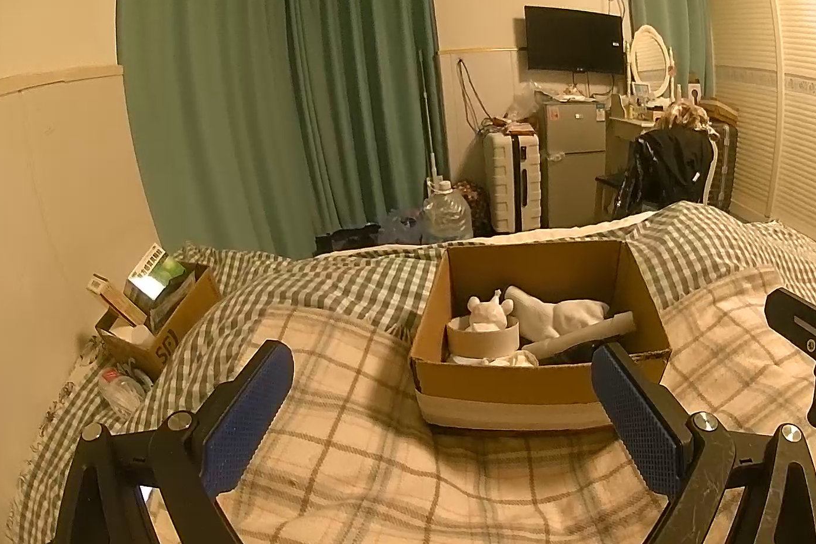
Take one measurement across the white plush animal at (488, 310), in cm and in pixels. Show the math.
Real size ≈ 4.9 cm
Opposite edges: (469, 310), (512, 310)
Apparent size = 512 - 469 = 43 px
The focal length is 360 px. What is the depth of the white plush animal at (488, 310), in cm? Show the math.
Distance = focal length · real size / apparent size = 360 · 4.9 / 43 = 41.0 cm
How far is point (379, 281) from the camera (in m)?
0.497
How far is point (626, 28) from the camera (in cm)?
202.6
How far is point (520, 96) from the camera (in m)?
2.088
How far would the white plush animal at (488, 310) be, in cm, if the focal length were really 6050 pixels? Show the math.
Distance = focal length · real size / apparent size = 6050 · 4.9 / 43 = 689.4 cm
